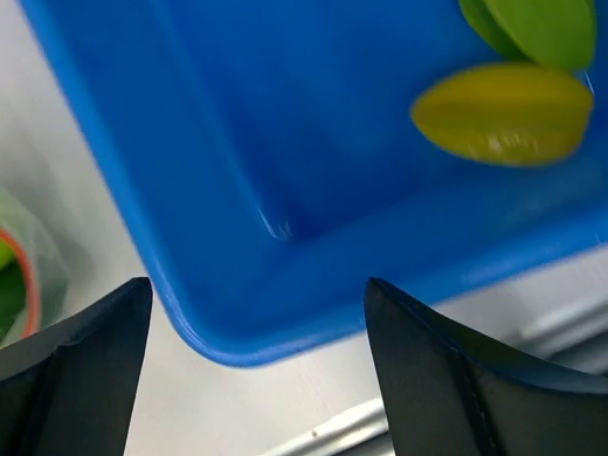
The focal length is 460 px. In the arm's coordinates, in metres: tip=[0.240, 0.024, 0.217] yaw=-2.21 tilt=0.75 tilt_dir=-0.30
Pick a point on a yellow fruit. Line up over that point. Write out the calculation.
Yellow fruit: at (510, 114)
Going straight down, the gripper lands at: (341, 212)
Gap right in the image ~ 0.100 m
Gap up in the image ~ 0.065 m
Image right, in the arm's axes = (cos(yaw), sin(yaw)) = (cos(-2.21), sin(-2.21)) = (-0.597, -0.803)
Image up, in the arm's axes = (-sin(yaw), cos(yaw)) = (0.803, -0.597)
Move = gap right * image right + gap up * image up = 0.100 * (-0.597, -0.803) + 0.065 * (0.803, -0.597) = (-0.008, -0.119) m
Target = tip + move = (0.240, 0.024) + (-0.008, -0.119) = (0.232, -0.095) m
Length of the move = sqrt((-0.008)**2 + (-0.119)**2) = 0.119 m
Already lined up (within 0.02 m)? 0.119 >= 0.02, so no
